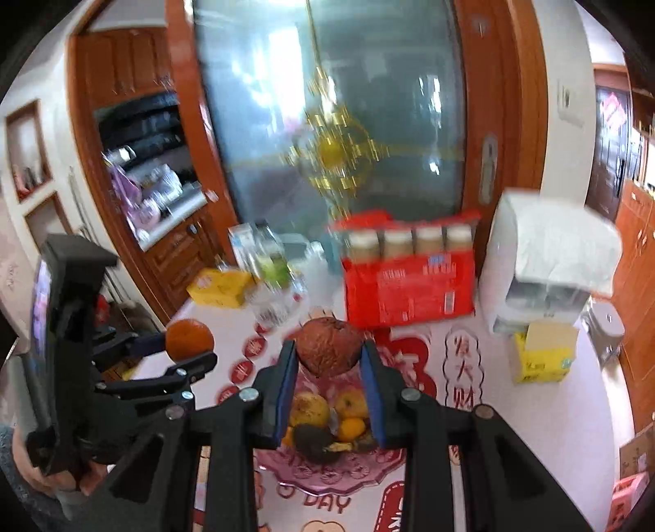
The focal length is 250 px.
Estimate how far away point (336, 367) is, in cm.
11.2
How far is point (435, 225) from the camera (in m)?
0.455
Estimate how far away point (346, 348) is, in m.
0.113
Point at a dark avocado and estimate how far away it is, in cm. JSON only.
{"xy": [312, 440], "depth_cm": 29.8}
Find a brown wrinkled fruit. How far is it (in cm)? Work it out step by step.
Position in the image: (329, 348)
Opposite edges: (302, 365), (353, 326)
Size in pixels = √((353 - 302)² + (365 - 326)²) = 64 px
Physical size ≈ 3.1 cm
Distance = focal length · physical size / size in pixels = 250 · 3.1 / 64 = 12.1 cm
